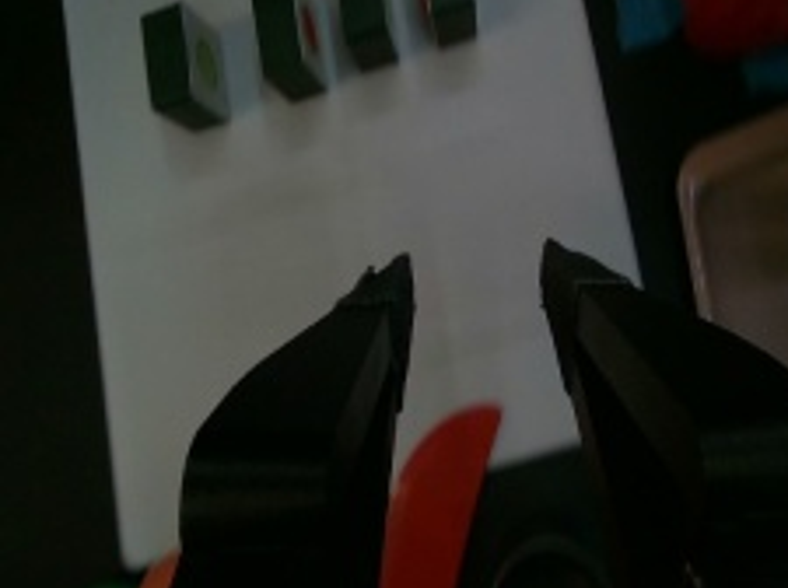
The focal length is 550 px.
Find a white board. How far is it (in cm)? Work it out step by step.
Location: (211, 250)
Endpoints: (81, 167), (603, 111)
Apparent span = √((603 − 81)² + (167 − 111)²) = 525 px
True span ≈ 27.2 cm
Distance = focal length × true span ÷ apparent span = 550 × 27.2 ÷ 525 = 28.5 cm
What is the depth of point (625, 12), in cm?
27.1
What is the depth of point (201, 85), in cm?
25.9
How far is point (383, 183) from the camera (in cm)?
27.3
